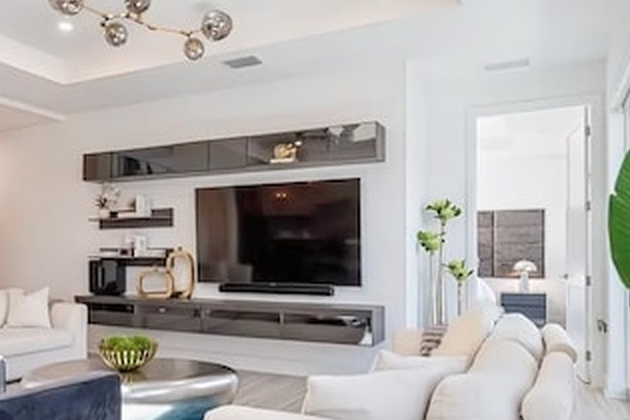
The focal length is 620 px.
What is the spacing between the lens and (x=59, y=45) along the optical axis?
5.19 meters

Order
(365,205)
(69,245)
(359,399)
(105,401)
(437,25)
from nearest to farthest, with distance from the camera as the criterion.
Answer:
1. (359,399)
2. (105,401)
3. (437,25)
4. (365,205)
5. (69,245)

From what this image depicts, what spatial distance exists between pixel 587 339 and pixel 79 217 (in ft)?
16.4

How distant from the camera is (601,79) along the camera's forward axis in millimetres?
5589

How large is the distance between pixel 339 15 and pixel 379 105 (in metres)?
1.08

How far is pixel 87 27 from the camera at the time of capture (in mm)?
4786

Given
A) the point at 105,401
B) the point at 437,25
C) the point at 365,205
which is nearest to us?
the point at 105,401

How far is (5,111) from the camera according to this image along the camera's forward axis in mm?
6156

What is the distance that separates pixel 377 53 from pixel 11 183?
15.1ft

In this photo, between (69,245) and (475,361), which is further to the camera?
(69,245)

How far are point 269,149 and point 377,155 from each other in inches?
38.5

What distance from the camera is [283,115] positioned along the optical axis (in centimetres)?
579

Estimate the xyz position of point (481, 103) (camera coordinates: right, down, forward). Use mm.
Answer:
(1461, -970, 5951)

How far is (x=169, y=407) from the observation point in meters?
3.28

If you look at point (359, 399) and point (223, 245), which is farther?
point (223, 245)

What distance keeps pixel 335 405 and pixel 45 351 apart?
3.63 meters

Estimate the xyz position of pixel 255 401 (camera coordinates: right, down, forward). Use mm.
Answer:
(-454, 1402, 4478)

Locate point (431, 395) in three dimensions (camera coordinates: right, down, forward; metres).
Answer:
(0.35, 0.57, 1.98)

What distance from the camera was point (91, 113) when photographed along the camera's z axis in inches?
257

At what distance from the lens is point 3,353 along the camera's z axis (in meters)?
4.26

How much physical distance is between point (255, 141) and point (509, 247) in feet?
17.9

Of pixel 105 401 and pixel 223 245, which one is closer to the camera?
pixel 105 401

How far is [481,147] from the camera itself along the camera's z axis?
8.66 meters
